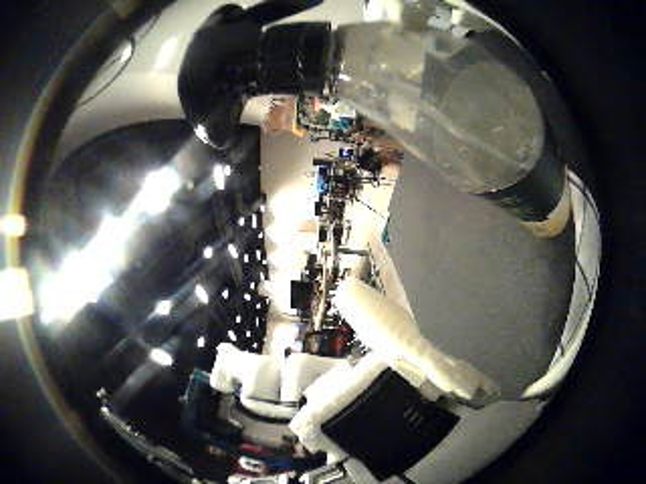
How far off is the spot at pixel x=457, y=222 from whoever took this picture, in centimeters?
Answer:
The spot at pixel x=457, y=222 sits about 20.9cm away.
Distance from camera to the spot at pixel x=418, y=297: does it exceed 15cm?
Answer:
yes
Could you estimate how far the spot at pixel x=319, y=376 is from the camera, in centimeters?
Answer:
Estimated at 28.3cm.
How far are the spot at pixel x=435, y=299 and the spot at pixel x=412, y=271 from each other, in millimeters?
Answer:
About 97mm.
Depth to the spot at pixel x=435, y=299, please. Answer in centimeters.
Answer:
Roughly 23.3cm.
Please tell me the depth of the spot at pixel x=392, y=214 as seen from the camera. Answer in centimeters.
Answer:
Somewhere near 47.0cm.
